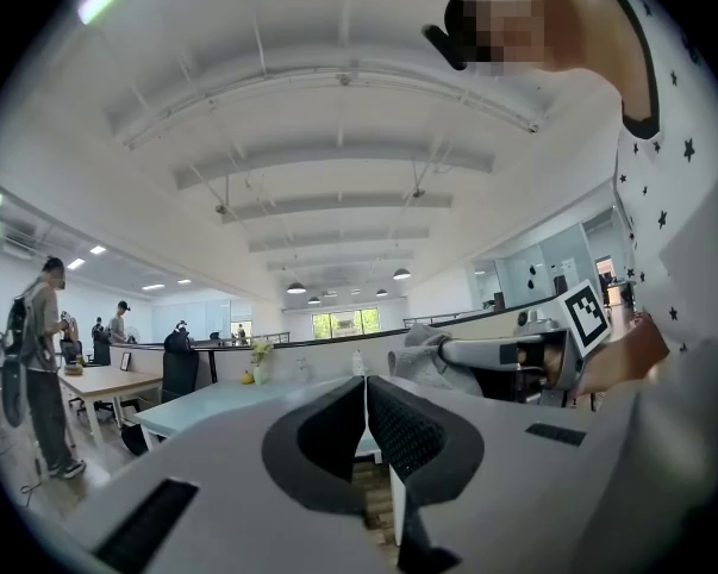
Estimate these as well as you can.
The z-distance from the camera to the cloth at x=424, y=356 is eighteen centimetres.
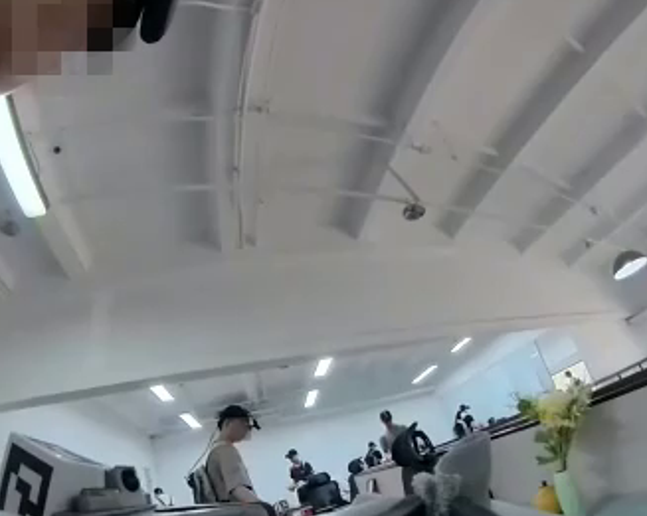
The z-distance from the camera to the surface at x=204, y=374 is two hundred fifty centimetres.
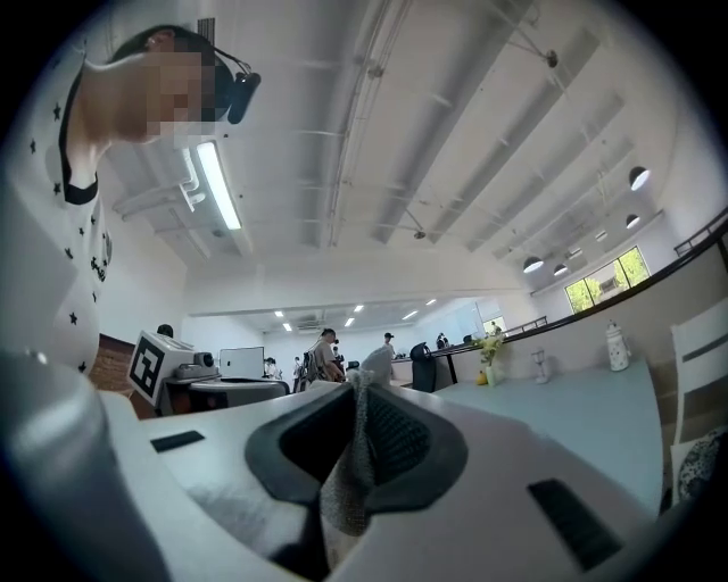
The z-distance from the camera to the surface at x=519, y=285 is four hundred seventy-three centimetres.
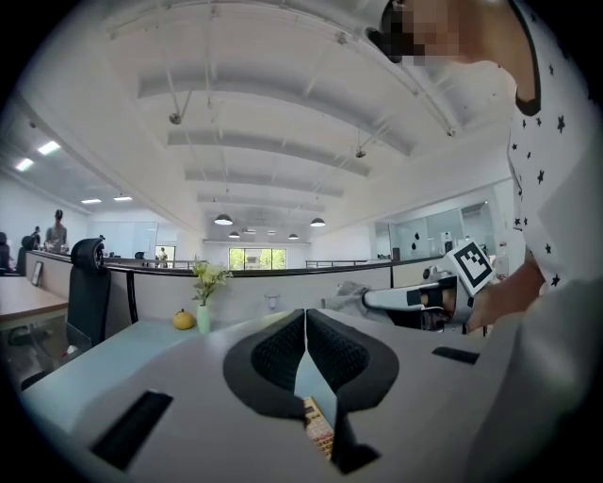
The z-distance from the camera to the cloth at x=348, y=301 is nineteen centimetres.
